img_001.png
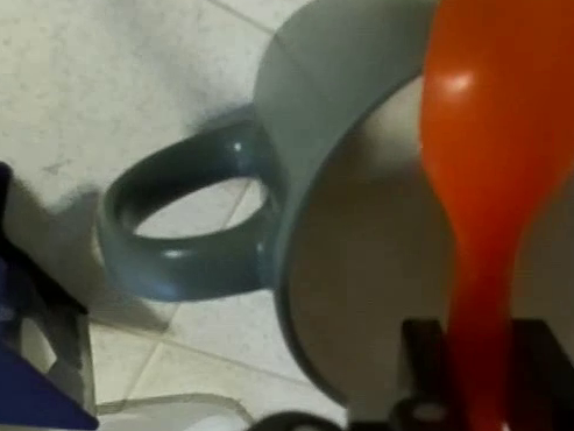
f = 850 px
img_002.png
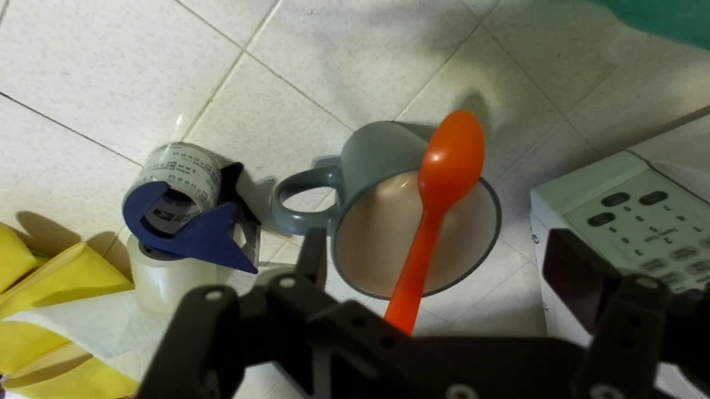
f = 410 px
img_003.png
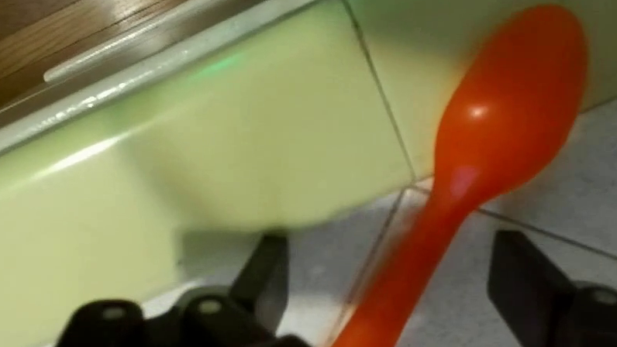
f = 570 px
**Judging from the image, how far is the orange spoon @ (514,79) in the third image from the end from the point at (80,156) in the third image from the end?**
5.8 inches

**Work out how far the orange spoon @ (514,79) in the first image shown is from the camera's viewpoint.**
5.5 inches

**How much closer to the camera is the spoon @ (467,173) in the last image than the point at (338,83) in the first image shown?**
1.0 inches

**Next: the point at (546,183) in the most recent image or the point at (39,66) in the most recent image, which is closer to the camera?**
the point at (546,183) in the most recent image

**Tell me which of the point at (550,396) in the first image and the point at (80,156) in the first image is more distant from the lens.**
the point at (80,156) in the first image

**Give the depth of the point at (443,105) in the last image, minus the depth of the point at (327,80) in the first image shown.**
-1.3 inches

